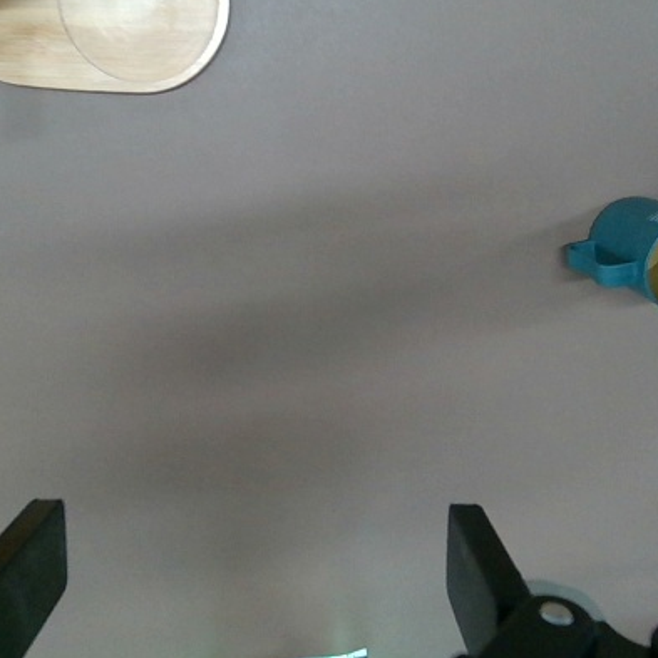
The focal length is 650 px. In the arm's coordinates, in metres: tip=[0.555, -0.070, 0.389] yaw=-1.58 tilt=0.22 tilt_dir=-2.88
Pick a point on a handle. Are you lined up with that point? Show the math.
Handle: pixel (613, 275)
Going straight down, the gripper lands at: (257, 206)
Error right in the image ≈ 0.274 m
Error up in the image ≈ -0.048 m
Image right, in the arm's axes = (cos(yaw), sin(yaw)) = (cos(-1.58), sin(-1.58)) = (-0.009, -1.000)
Image up, in the arm's axes = (-sin(yaw), cos(yaw)) = (1.000, -0.009)
Move = error right · image right + error up · image up = 0.274 · (-0.009, -1.000) + (-0.048) · (1.000, -0.009) = (-0.050, -0.274) m
Target = tip + move = (0.555, -0.070) + (-0.050, -0.274) = (0.505, -0.344) m
Distance to move = √((-0.050)² + (-0.274)²) = 0.279 m
Lined up (within 0.02 m)? 0.279 ≥ 0.02, so no
